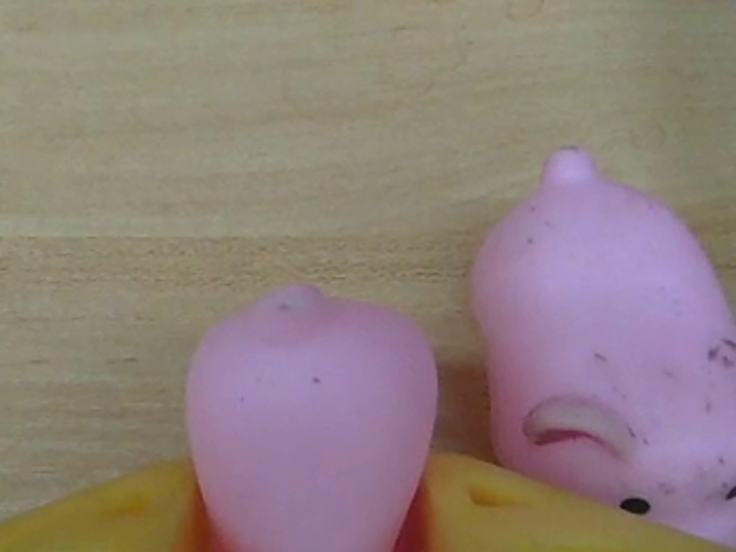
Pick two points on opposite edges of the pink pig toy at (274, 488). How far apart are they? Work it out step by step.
Real size ~ 2.1 cm
Opposite edges: (198, 488), (416, 490)
Apparent size = sqrt((416 - 198)**2 + (490 - 488)**2) = 218 px
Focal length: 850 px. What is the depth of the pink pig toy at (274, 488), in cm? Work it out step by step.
Depth = focal length * real size / apparent size = 850 * 2.1 / 218 = 8.2 cm
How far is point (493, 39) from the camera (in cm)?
14.4
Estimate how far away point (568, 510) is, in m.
0.074
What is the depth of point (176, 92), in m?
0.140
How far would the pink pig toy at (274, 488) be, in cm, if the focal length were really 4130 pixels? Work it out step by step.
Depth = focal length * real size / apparent size = 4130 * 2.1 / 218 = 39.8 cm
